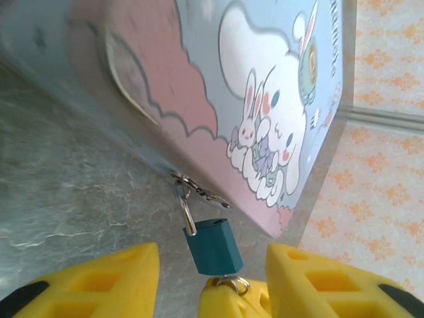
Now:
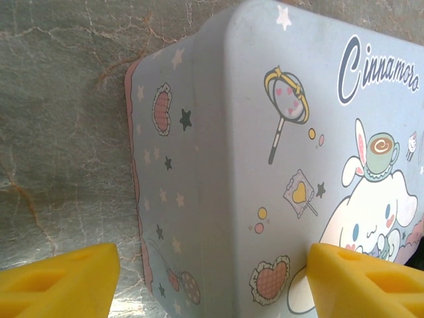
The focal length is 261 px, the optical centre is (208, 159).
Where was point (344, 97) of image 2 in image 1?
out of view
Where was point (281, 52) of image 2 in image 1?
out of view
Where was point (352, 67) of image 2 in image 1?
out of view
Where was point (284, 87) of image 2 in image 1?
out of view
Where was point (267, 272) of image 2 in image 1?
moved
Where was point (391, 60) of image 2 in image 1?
out of view
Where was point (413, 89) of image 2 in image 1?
out of view
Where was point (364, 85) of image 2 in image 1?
out of view
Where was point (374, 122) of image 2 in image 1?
out of view
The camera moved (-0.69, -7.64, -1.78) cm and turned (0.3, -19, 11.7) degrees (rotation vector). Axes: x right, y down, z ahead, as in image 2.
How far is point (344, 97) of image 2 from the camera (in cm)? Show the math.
In image 1: out of view, so can't triangulate
Estimated depth ≈ 9.0 cm
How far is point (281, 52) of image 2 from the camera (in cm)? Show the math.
In image 1: out of view, so can't triangulate
Estimated depth ≈ 6.9 cm
